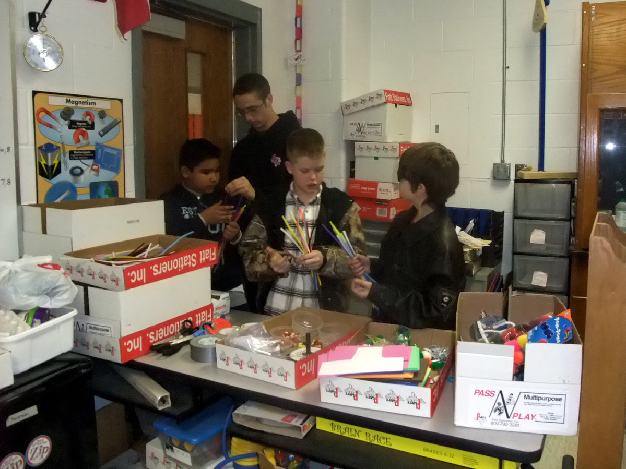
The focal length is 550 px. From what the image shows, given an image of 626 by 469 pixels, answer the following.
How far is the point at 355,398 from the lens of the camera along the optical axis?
4.41ft

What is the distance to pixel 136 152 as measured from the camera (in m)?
2.40

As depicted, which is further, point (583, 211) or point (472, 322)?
point (583, 211)

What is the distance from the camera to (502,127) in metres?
3.41

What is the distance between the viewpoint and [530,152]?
3.36 metres

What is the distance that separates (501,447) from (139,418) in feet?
4.80

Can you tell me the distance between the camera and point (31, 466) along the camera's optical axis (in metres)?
1.36

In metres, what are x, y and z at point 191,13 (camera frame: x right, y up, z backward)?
(-0.63, 1.15, -2.86)

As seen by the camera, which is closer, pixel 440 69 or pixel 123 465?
pixel 123 465

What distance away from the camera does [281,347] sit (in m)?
1.55

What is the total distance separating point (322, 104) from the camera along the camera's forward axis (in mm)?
3533

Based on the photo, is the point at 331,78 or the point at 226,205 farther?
the point at 331,78

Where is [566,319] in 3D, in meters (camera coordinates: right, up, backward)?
(0.59, -0.20, -1.27)

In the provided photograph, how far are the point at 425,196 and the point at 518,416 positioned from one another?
35.9 inches

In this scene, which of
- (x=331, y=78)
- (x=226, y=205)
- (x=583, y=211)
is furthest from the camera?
(x=331, y=78)

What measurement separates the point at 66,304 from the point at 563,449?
7.34 ft

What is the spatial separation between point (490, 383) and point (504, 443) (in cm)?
13

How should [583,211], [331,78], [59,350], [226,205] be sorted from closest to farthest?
[59,350] < [226,205] < [583,211] < [331,78]

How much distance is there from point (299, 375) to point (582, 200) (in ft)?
6.99

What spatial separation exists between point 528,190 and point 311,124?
4.61ft

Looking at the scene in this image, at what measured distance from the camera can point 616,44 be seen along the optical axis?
2856mm

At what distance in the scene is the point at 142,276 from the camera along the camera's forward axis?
1655mm

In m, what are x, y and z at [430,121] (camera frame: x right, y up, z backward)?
(0.78, 0.75, -3.63)
